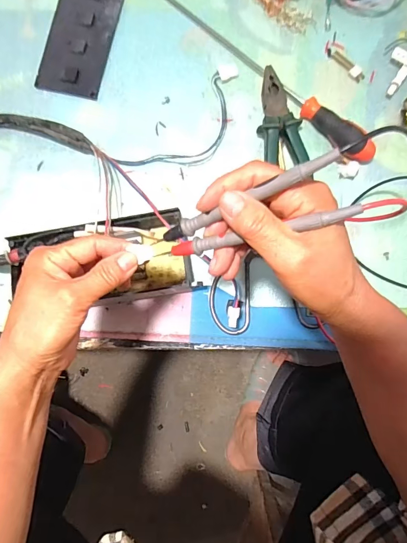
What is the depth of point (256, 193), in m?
0.233
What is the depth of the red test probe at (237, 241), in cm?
24.5
